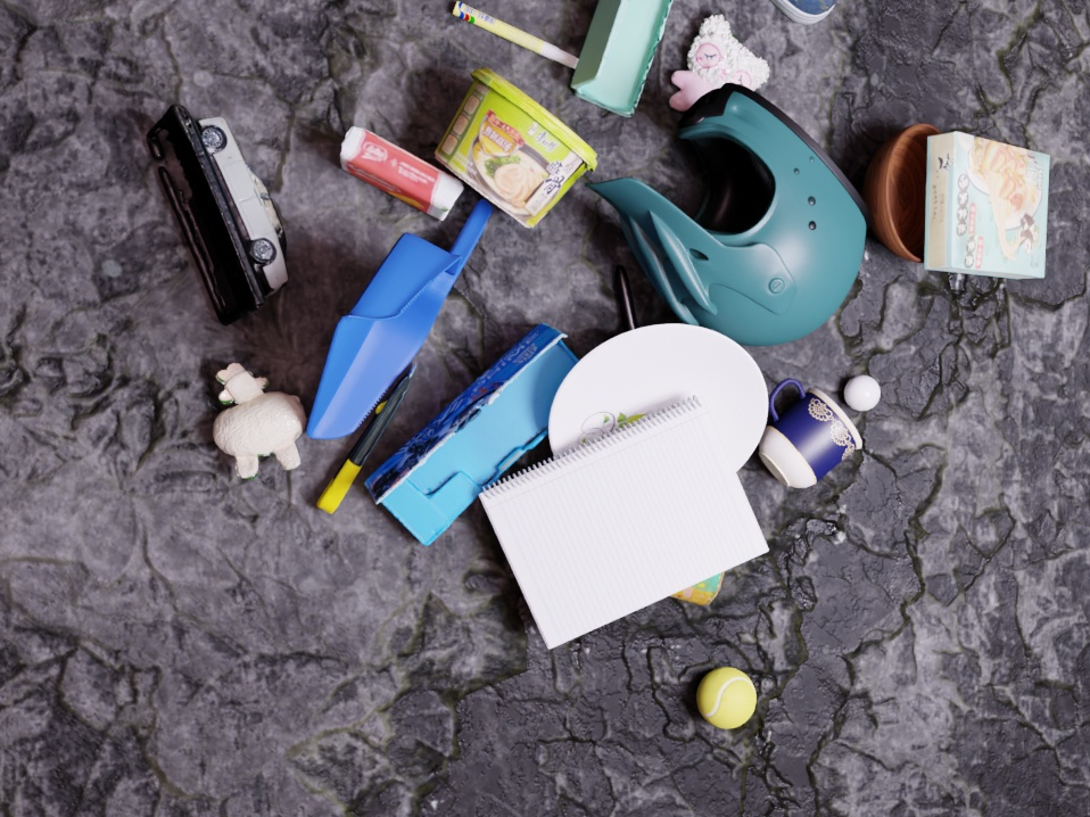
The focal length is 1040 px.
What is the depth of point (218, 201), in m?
0.941
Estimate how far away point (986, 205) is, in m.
1.138
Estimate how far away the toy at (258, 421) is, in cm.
100.3
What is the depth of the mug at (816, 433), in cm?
113.6
